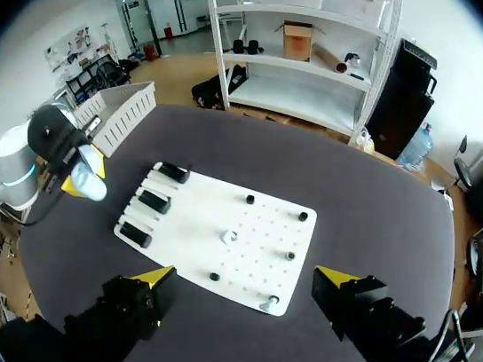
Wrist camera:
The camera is 25.3 cm above the work surface.
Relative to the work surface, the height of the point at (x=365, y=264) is 0.0 cm.
